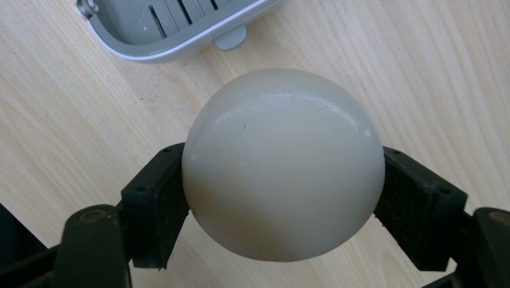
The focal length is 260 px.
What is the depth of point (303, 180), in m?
0.074
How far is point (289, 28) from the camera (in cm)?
18.6
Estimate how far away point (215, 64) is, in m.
0.191
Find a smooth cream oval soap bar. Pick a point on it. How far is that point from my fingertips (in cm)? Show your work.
Where the fingertips would meet: pixel (275, 159), depth ≈ 11.2 cm
Smooth cream oval soap bar: pixel (284, 157), depth ≈ 7.2 cm
Ahead = object depth − fingertip depth = 7.2 − 11.2 = -4.0 cm
Right of the fingertips ≈ -0.1 cm
Down from the fingertips ≈ -0.3 cm
Total distance = √(ahead² + right² + down²) = √((-4.0)² + (-0.1)² + (-0.3)²) = 4.0 cm
